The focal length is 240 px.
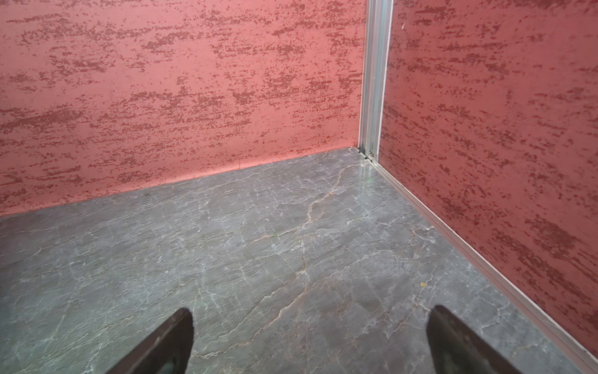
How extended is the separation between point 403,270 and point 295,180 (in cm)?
21.6

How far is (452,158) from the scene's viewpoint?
33.0cm

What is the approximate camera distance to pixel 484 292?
0.223 meters

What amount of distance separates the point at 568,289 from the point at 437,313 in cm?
26.0

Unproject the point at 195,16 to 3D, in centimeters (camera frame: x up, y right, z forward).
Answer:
(23.2, -15.1, 35.4)

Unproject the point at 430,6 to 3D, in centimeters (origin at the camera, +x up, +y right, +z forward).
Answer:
(22.9, 17.8, 31.7)

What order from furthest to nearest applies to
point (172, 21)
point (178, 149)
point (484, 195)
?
1. point (178, 149)
2. point (172, 21)
3. point (484, 195)

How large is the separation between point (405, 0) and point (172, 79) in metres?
0.378

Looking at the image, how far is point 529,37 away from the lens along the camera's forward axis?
0.216 metres

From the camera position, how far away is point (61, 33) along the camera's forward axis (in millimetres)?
328

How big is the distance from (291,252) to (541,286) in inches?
10.67

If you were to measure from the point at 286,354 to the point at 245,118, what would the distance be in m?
0.357

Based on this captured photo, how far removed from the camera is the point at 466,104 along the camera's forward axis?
0.293 m

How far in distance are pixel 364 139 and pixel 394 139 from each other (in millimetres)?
72

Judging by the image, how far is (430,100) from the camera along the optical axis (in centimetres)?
34.8

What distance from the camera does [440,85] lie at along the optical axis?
12.82 inches

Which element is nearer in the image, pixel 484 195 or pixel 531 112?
pixel 531 112

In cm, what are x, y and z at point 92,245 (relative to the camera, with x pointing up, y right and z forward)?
(-7.2, -26.8, 32.4)

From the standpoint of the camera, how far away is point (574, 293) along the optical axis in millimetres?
221

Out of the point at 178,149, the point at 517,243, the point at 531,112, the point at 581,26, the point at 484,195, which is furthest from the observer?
the point at 178,149

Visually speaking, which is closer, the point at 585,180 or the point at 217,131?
the point at 585,180

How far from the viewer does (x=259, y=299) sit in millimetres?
242

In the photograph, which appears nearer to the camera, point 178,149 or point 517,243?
point 517,243
